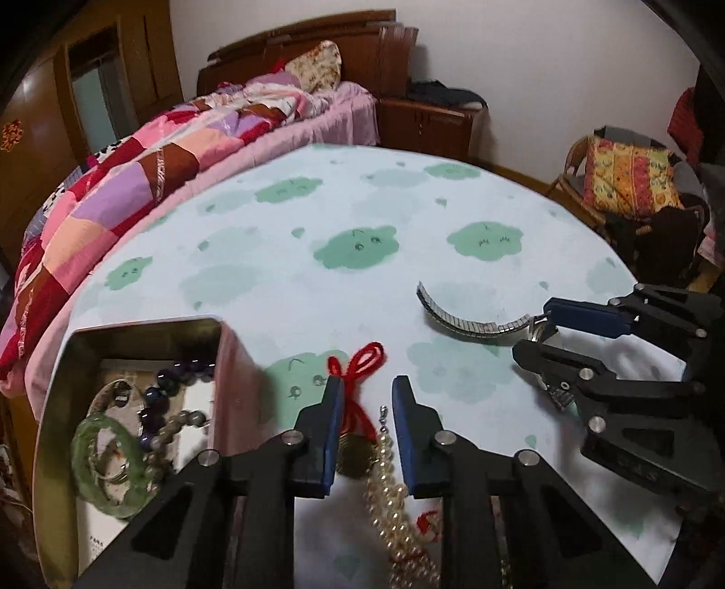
Prompt: How far is the spot at pixel (432, 378) from me, looking through this camera? [inches] Roughly is fine. Just the number.
Response: 6

Prompt: Does the pink tin located at (136, 325) lie beyond 9in of the camera? Yes or no?
Response: No

Prompt: Which is farther away in this picture, the spot at pixel (314, 227) or the spot at pixel (573, 341)?
Response: spot at pixel (314, 227)

Prompt: hey which is further back, the spot at pixel (215, 464) or the spot at pixel (183, 159)
Response: spot at pixel (183, 159)

Prompt: Estimate the distance from the camera to the spot at pixel (162, 316). [inches] Roughly is fine. Just the number.
Response: 7

Prompt: How far from the camera would you say the spot at pixel (338, 288) is? [inches] Roughly is fine. Just the number.
Response: 7

